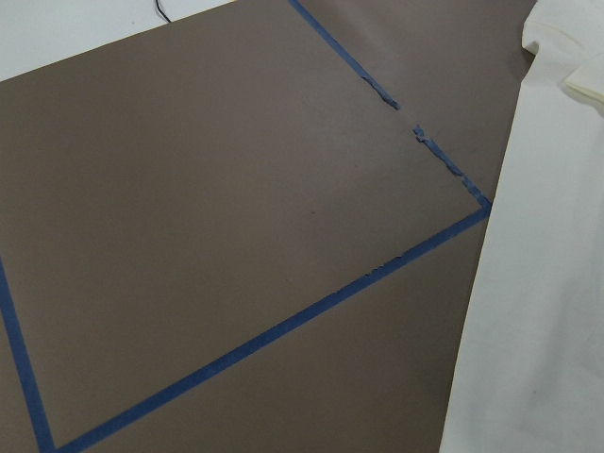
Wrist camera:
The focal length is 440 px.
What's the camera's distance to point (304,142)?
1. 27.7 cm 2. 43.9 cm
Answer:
2. 43.9 cm
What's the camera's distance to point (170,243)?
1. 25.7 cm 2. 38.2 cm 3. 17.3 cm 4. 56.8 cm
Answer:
2. 38.2 cm
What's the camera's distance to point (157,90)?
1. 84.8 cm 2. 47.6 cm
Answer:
2. 47.6 cm
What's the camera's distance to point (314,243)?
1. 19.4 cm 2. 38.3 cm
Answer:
2. 38.3 cm
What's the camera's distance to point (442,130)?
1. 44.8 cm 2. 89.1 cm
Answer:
1. 44.8 cm
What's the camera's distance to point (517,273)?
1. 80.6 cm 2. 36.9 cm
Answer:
2. 36.9 cm
